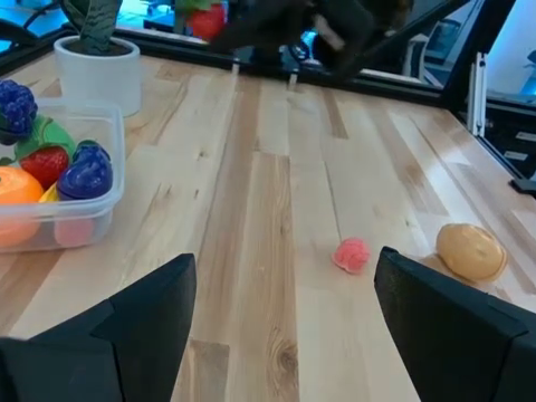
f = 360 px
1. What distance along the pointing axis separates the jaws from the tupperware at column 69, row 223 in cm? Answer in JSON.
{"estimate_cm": 13.0}
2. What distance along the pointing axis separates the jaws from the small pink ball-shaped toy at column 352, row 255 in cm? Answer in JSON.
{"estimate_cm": 16.7}
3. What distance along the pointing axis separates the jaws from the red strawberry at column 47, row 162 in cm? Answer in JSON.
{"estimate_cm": 16.3}
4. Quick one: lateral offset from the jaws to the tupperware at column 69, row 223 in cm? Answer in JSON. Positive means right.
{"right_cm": -13.4}
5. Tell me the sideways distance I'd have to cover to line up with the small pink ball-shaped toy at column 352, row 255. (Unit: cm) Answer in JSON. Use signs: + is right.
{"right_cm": 7.2}
